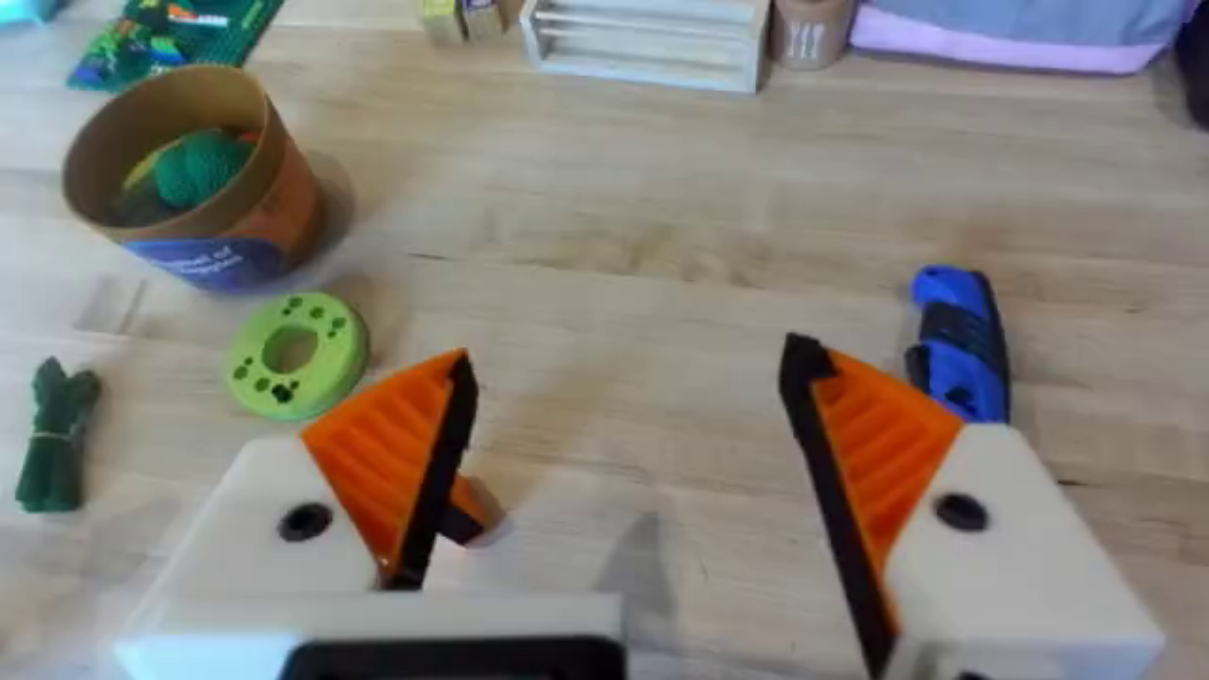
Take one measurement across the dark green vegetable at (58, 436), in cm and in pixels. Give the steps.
Physical size ≈ 9.2 cm
Edge pixels: (46, 513), (68, 375)
Apparent size = √((68 − 46)² + (513 − 375)²) = 140 px
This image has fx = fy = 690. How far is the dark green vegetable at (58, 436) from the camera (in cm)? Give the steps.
Depth = focal length × physical size ÷ apparent size = 690 × 9.2 ÷ 140 = 45.3 cm
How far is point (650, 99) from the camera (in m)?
0.547
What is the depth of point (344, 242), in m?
0.517
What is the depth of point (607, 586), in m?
0.385
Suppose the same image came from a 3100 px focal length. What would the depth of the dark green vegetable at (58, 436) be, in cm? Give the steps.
Depth = focal length × physical size ÷ apparent size = 3100 × 9.2 ÷ 140 = 203.7 cm
